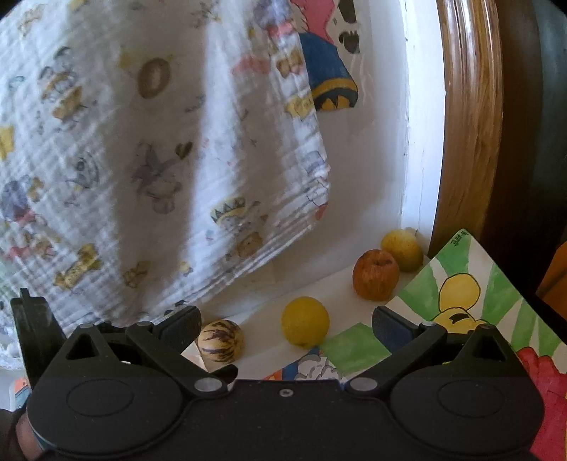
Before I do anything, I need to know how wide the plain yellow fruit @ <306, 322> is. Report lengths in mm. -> Around 56 millimeters across.
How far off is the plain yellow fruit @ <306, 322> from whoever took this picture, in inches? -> 11.1 inches.
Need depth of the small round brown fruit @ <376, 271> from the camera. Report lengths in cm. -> The camera is 32.1 centimeters from the small round brown fruit @ <376, 271>.
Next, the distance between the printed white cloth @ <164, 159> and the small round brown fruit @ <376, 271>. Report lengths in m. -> It comes to 0.273 meters.
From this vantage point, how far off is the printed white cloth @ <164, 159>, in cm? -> Estimated at 21.6 centimeters.
